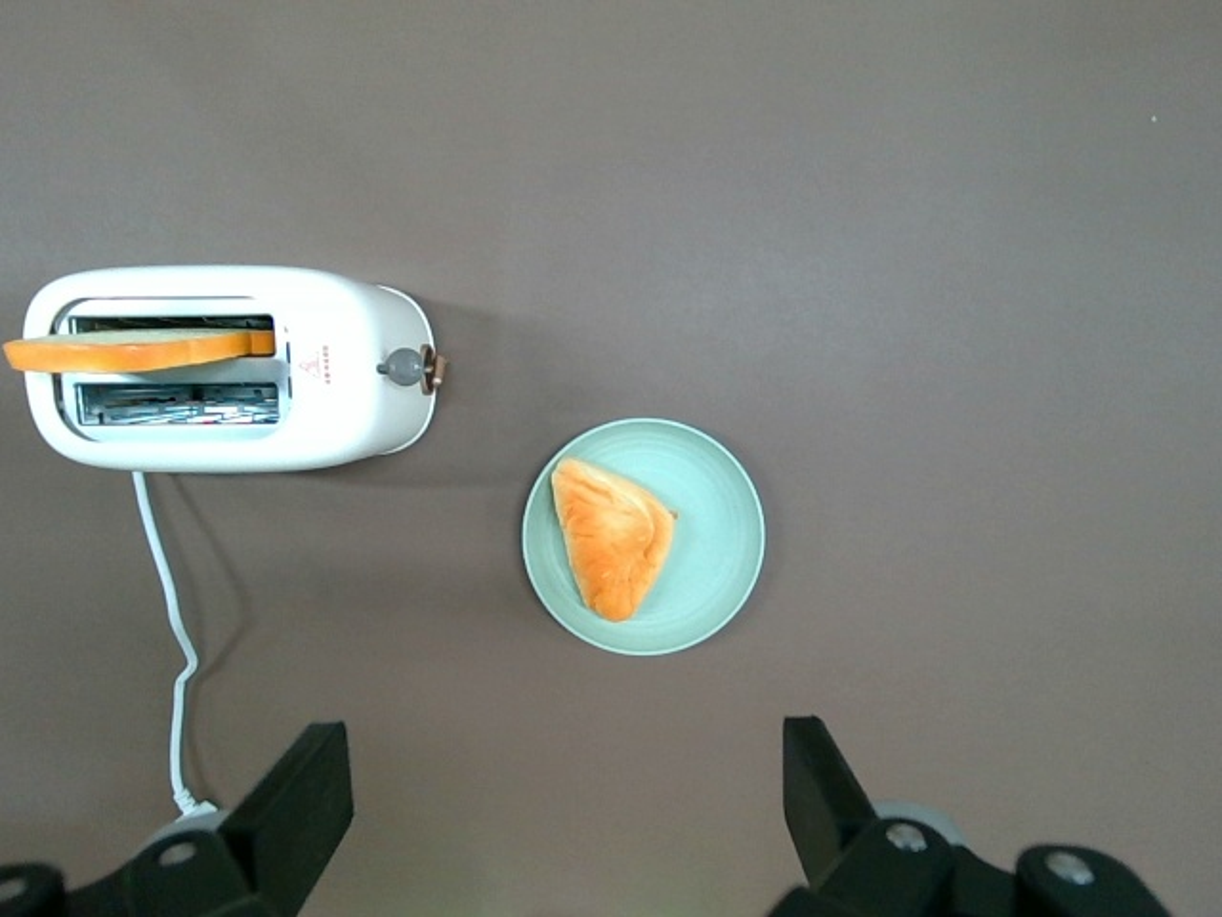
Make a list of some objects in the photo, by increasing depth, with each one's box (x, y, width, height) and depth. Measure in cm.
1. bread slice: [4, 329, 271, 44], 39.2 cm
2. white toaster: [23, 266, 422, 206], 45.9 cm
3. triangular bread pastry: [552, 458, 124, 165], 58.7 cm
4. light green plate: [523, 418, 243, 237], 62.9 cm

